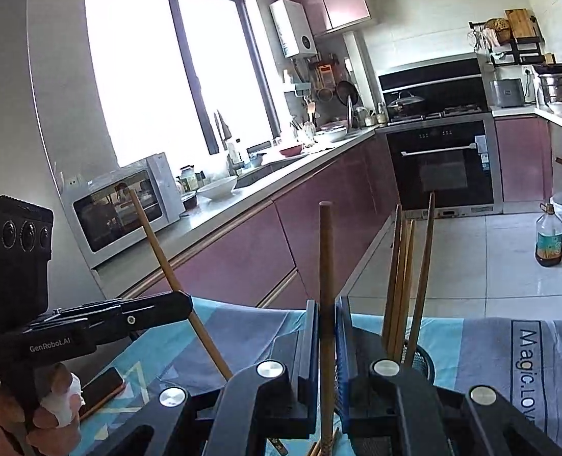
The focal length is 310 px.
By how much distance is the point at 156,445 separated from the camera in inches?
1.99

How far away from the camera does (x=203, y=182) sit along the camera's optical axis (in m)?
1.566

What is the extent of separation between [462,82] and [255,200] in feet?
6.227

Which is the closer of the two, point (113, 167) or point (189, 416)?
point (189, 416)

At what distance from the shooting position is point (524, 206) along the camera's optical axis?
5.519 feet

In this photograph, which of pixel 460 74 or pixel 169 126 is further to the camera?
pixel 460 74

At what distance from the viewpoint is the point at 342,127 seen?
199.7 centimetres

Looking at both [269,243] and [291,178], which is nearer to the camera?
[269,243]

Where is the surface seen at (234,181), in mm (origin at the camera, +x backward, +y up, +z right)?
(-1217, 183, -185)

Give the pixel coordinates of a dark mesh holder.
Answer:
(418, 361)

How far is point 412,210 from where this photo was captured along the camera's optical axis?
2195 mm

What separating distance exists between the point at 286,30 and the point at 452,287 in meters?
2.108

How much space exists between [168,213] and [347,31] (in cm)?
222.8

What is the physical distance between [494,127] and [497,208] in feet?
1.923

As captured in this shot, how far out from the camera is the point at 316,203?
142.6 centimetres

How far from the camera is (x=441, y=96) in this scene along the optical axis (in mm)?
1989

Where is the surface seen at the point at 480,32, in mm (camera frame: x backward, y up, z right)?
(-1685, 1534, 1456)

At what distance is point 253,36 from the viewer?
80.80 inches
